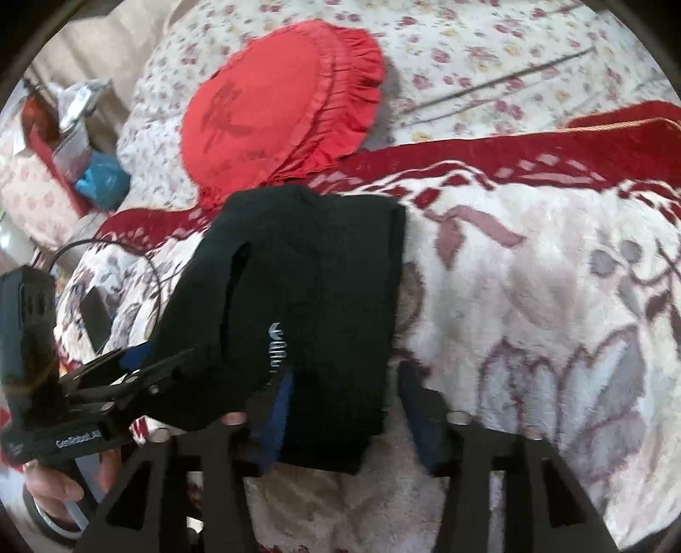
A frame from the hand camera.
From the look of it, the surface at (392,192) is 22 cm from the camera.
When the surface at (147,142) and the surface at (201,233) are compared by distance to the camera, the closer is the surface at (201,233).
In this photo, of the surface at (127,367) and the surface at (439,482), the more distant one is the surface at (127,367).
Relative to the camera, the surface at (257,432) sits at a depth of 7 cm.
